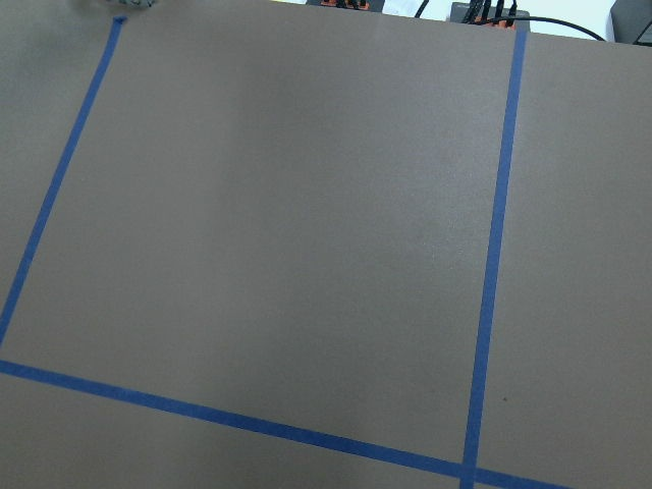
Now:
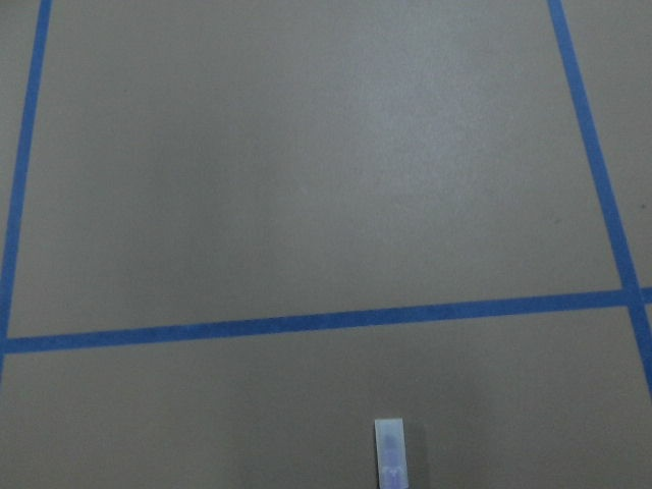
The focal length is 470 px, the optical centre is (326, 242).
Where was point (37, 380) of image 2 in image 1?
[7, 397]
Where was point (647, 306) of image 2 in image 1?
[476, 484]
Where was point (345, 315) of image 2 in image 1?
[244, 418]
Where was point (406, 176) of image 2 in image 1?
[328, 317]
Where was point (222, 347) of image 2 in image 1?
[146, 415]
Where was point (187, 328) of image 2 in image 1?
[126, 391]
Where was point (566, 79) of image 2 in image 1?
[483, 272]
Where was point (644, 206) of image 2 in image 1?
[505, 400]
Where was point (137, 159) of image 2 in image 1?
[129, 239]
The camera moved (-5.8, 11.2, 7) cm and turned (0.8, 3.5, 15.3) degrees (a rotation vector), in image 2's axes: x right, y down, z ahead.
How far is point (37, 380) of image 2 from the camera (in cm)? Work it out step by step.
In image 1: (7, 397)
Lens distortion: small
Corrected for the turn = (7, 397) rotated by (-0.8, -3.5, -15.3) degrees = (18, 498)
Shift in y = 498 - 380 = 118 px
Pixels from centre = 498 - 242 = 256 px
Depth = (focal length * move down - pixels from centre * move ahead) / shift = (470 * 11.2 - 256 * 7) / 118 = (5264 - 1792) / 118 = 3472 / 118 = 29.4 cm
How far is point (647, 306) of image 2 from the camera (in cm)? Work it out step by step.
In image 1: (476, 484)
Lens distortion: small
Corrected for the turn = (476, 484) rotated by (-0.8, -3.5, -15.3) degrees = (504, 443)
Shift in x = 504 - 647 = -143 px
Pixels from centre = 504 - 326 = 178 px
Depth = (focal length * move right - pixels from centre * move ahead) / shift = (470 * (-5.8) - 178 * 7) / (-143) = (-2726 - 1246) / (-143) = -3972 / (-143) = 27.8 cm
